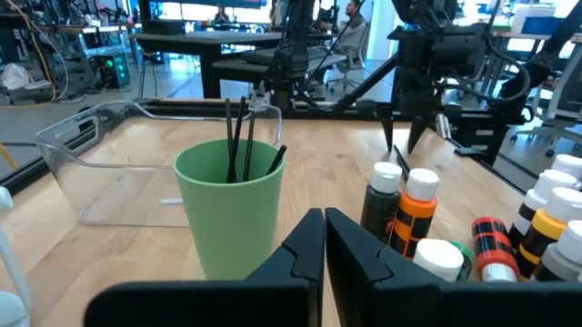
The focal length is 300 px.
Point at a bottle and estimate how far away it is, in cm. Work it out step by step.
Pixel: (383, 194)
Endpoints: (365, 198), (397, 204)
Span in the image = √((397 − 365)² + (204 − 198)²) = 33 px
Actual span ≈ 3.1 cm
Distance = focal length × actual span ÷ span in the image = 300 × 3.1 ÷ 33 = 28.2 cm
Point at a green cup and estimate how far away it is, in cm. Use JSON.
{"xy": [231, 209], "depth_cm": 20.2}
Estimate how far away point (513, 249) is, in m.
0.301
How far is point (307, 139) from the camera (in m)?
0.614
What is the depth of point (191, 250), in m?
0.310
